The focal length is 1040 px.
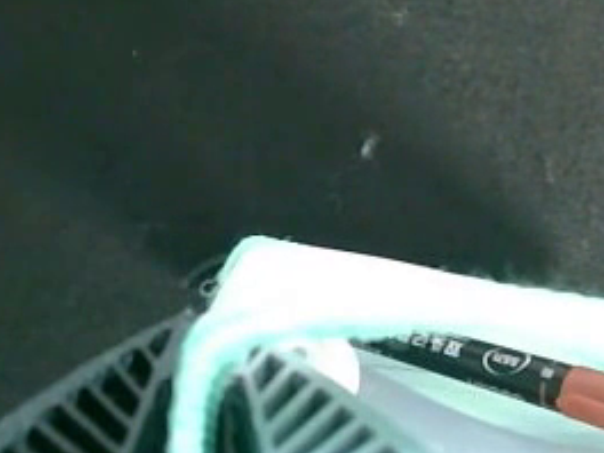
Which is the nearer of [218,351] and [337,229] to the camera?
[218,351]

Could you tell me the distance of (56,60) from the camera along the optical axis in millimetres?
247

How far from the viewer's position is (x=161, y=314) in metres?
0.26

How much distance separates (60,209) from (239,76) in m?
0.06

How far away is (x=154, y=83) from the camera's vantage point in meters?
0.25

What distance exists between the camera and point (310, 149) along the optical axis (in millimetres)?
262

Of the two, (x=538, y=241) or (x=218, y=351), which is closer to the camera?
(x=218, y=351)

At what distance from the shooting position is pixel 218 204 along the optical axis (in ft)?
0.84

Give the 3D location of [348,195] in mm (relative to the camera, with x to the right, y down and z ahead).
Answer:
(12, -8, 264)

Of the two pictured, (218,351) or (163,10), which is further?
(163,10)

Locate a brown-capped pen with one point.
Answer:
[573,385]

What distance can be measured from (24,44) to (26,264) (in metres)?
0.05

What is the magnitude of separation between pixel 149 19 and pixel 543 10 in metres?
0.10

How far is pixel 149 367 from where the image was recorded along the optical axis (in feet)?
0.42

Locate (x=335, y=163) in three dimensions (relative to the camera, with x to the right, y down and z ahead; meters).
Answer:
(0.008, -0.016, 0.263)

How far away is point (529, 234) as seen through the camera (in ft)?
0.90

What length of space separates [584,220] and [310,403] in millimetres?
178

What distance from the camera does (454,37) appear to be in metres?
0.27
